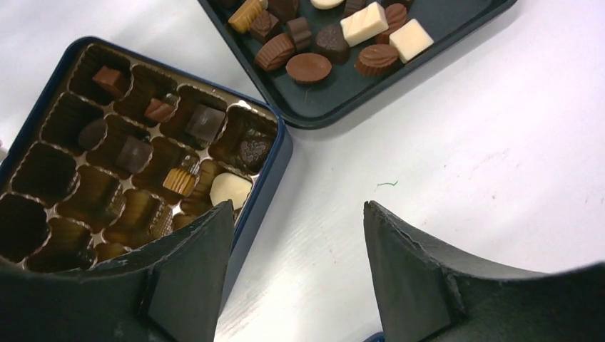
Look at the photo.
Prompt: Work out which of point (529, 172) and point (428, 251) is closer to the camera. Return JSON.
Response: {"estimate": "point (428, 251)"}

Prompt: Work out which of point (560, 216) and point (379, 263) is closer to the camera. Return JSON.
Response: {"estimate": "point (379, 263)"}

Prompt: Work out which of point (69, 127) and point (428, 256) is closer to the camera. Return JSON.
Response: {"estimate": "point (428, 256)"}

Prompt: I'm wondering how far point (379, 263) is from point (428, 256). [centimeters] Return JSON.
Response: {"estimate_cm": 4.0}

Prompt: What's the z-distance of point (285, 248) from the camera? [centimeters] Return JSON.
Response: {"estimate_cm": 25.4}

